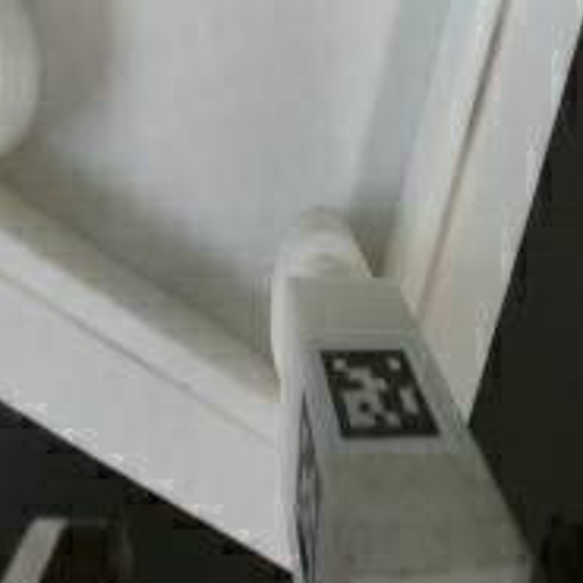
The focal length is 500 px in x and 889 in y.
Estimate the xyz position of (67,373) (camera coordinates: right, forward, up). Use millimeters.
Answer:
(-68, 154, -14)

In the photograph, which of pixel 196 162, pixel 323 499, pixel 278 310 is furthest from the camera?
pixel 196 162

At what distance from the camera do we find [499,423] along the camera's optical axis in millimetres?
190

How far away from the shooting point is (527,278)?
0.600ft

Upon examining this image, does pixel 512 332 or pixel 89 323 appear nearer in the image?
pixel 89 323

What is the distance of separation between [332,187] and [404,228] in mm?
27

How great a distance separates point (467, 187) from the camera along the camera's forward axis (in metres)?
0.149

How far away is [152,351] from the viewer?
0.154 m

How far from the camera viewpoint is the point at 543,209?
0.591ft

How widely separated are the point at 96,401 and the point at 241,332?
0.050 meters

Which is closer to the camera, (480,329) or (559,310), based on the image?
(480,329)

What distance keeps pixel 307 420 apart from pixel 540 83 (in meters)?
0.096

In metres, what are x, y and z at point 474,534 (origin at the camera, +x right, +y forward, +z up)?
(0.030, 0.082, -0.023)

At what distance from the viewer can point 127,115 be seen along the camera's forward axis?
169 millimetres

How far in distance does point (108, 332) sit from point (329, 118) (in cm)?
8.2

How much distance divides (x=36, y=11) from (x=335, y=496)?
139 mm

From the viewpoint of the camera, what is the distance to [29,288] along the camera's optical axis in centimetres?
15.0

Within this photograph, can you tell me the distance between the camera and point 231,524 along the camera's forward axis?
162 millimetres

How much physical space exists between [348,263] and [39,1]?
0.361 feet

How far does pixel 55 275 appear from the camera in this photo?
0.150 metres

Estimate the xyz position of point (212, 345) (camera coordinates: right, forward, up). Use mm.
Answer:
(-26, 165, -10)

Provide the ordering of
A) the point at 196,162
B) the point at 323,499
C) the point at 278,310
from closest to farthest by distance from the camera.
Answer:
the point at 323,499, the point at 278,310, the point at 196,162

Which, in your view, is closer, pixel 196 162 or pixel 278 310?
pixel 278 310
